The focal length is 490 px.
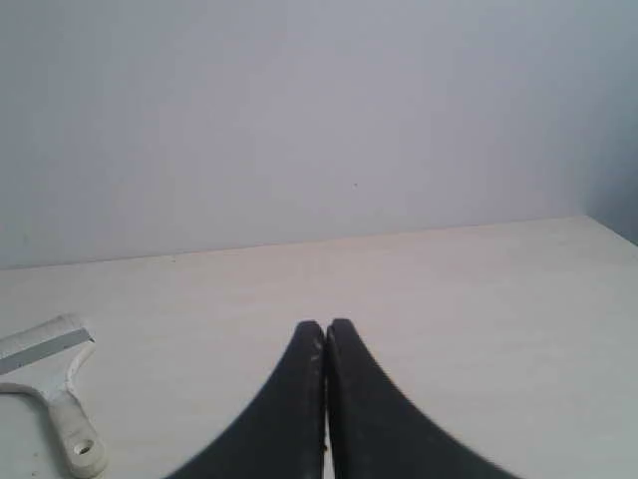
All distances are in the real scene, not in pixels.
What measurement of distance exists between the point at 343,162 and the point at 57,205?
0.381 meters

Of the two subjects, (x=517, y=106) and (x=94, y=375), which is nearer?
(x=94, y=375)

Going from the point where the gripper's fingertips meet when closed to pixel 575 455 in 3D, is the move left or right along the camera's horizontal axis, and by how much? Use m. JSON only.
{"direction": "right", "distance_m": 0.184}

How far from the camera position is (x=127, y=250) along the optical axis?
68.7 centimetres

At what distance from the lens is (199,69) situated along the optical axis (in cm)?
59.0

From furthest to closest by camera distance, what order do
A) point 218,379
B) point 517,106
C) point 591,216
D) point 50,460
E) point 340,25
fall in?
point 591,216 → point 517,106 → point 340,25 → point 218,379 → point 50,460

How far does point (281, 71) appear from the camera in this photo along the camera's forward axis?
59.8 centimetres

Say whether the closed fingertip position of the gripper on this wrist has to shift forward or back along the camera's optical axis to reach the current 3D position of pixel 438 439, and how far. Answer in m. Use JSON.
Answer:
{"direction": "back", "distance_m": 0.050}

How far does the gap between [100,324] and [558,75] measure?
0.621 meters

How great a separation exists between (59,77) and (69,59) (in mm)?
26

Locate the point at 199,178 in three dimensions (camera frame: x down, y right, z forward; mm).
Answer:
(-57, -156, 651)

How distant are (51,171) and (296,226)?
324mm

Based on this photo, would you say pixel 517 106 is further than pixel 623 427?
Yes

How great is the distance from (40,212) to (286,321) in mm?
377

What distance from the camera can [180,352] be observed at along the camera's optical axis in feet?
1.591

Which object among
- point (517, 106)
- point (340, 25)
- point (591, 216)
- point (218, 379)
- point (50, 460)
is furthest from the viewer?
point (591, 216)

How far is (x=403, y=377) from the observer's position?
43.6cm

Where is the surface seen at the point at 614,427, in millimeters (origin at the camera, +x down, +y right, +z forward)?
(157, 226, 376)

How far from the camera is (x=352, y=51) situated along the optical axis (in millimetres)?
593

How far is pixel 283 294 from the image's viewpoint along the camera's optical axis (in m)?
0.572

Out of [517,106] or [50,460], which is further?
[517,106]

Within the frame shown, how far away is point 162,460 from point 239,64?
42.8 centimetres

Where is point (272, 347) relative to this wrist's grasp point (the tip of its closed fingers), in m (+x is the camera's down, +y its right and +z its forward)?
(0.091, -0.046, 0.364)

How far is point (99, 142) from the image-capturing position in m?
0.622

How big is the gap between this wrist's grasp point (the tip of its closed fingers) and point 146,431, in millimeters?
336

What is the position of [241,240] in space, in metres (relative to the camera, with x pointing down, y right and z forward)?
(0.028, -0.108, 0.695)

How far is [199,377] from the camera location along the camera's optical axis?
1.476 ft
